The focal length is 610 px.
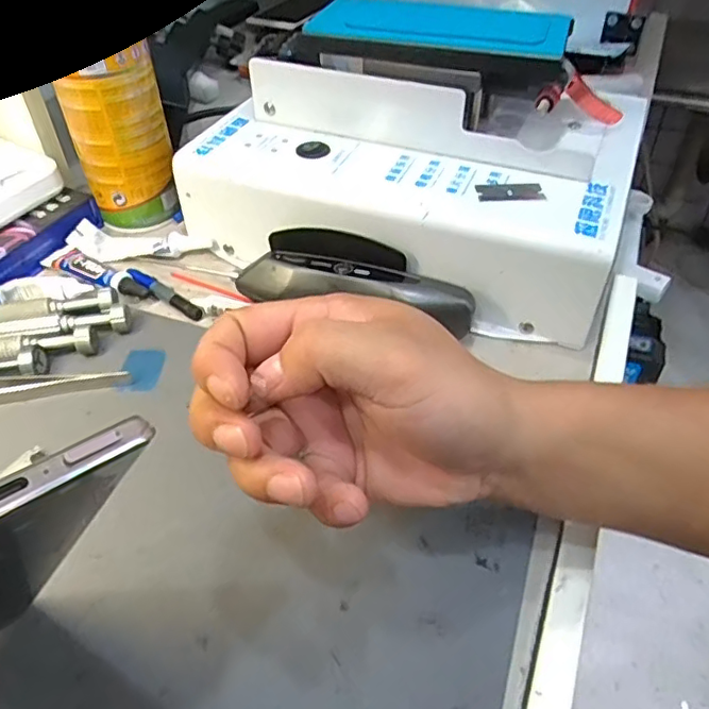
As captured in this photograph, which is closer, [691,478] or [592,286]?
[691,478]

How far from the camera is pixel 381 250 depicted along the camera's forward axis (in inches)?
14.38

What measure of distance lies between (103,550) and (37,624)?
36 millimetres

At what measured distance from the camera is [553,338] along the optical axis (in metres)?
0.36

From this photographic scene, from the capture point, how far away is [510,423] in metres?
0.20

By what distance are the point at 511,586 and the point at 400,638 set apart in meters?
0.05

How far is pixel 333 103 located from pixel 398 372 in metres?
0.28

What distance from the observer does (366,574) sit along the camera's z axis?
26.0 centimetres

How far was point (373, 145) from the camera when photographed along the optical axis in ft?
1.32

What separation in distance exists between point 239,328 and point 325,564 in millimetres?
115

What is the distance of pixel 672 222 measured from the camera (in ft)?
6.48

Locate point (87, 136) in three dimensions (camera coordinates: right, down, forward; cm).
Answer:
(-18.2, -14.9, 41.2)

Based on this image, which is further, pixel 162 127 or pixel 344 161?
pixel 162 127

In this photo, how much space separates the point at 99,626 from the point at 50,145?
0.36 m

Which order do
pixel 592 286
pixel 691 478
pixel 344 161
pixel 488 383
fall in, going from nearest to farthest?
pixel 488 383 → pixel 691 478 → pixel 592 286 → pixel 344 161

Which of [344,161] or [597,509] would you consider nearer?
[597,509]

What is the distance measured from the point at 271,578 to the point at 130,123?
12.46 inches

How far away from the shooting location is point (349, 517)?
197 millimetres

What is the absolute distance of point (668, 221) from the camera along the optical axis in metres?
1.99

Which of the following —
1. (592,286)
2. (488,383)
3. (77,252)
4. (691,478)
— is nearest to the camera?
(488,383)

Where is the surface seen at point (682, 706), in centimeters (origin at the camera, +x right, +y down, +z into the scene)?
(51.1, 54.6, 95.6)

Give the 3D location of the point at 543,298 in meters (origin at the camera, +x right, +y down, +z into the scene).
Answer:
(0.110, -0.033, 0.351)

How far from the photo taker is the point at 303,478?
18.6 centimetres
